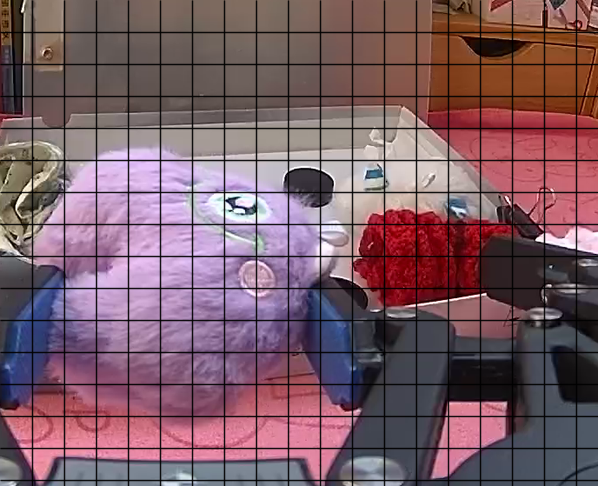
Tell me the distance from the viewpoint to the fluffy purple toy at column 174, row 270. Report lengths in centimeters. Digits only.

13.4

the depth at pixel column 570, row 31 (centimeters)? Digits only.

56.3

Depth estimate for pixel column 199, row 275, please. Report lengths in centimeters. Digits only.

13.4

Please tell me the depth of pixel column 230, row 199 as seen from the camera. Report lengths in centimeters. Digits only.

15.2

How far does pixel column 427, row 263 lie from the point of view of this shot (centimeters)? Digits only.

32.2

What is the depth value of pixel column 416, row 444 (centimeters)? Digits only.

7.3

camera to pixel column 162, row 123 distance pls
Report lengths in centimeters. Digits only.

44.5

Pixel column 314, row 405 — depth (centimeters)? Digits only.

28.3

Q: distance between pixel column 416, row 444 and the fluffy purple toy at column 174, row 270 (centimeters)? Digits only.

7.5

